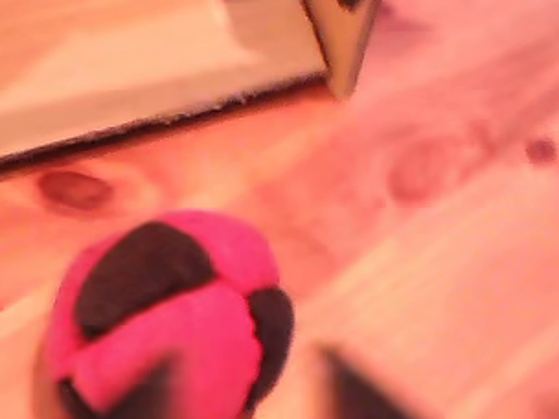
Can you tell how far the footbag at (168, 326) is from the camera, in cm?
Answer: 17.7 cm
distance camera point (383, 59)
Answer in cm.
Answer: 30.2 cm
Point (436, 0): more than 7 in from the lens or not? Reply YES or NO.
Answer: YES
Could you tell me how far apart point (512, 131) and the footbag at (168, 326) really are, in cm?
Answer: 16.0 cm
